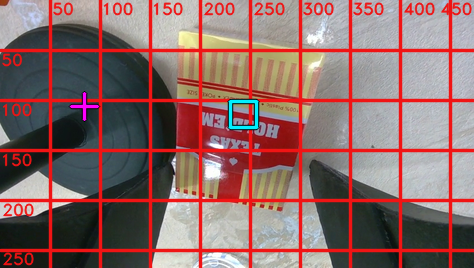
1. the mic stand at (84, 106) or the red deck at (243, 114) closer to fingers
The red deck
